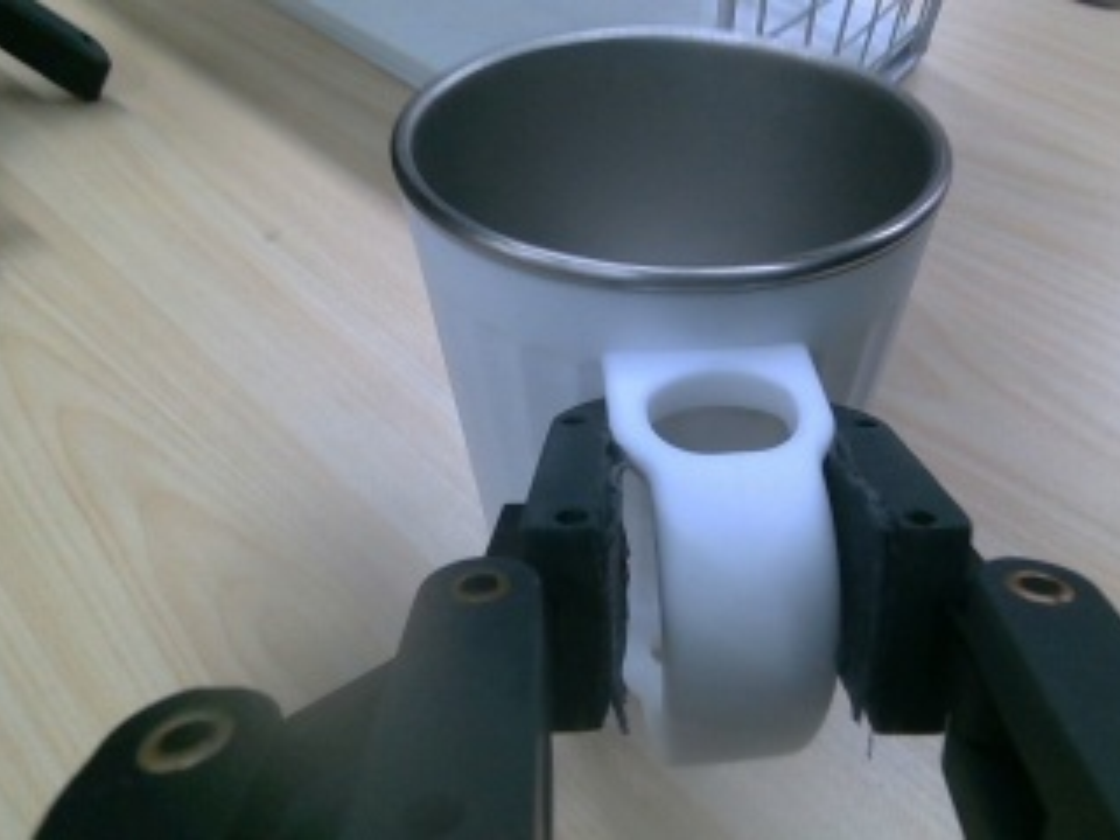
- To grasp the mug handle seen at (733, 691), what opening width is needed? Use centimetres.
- 2.0 centimetres
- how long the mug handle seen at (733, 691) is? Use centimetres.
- 5.2 centimetres
